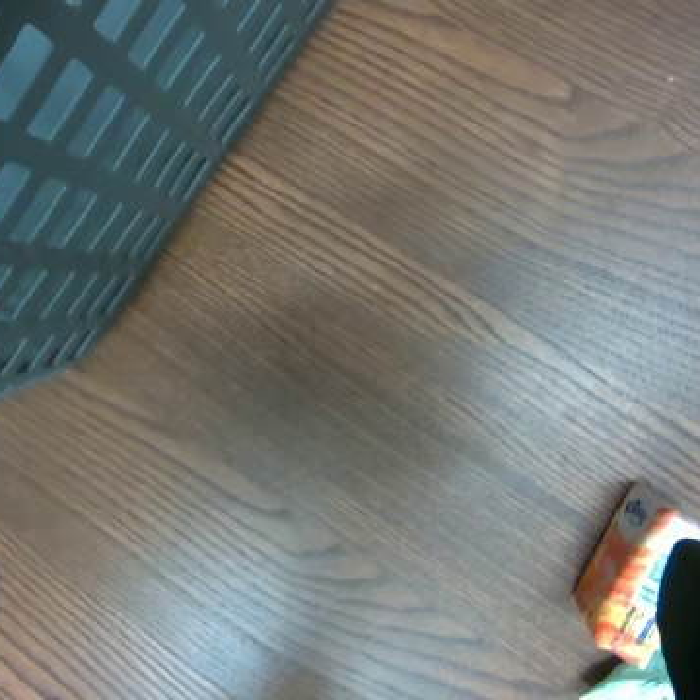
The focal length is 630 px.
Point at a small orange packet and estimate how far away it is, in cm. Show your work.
Pixel: (619, 584)
Endpoints: (600, 645), (676, 512)
Size in pixels = √((676 − 600)² + (645 − 512)²) = 153 px
Real size ≈ 7.3 cm
Depth = focal length × real size ÷ size in pixels = 630 × 7.3 ÷ 153 = 30.1 cm
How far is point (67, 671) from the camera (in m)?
0.405
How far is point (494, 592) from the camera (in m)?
0.356
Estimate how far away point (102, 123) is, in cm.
22.4
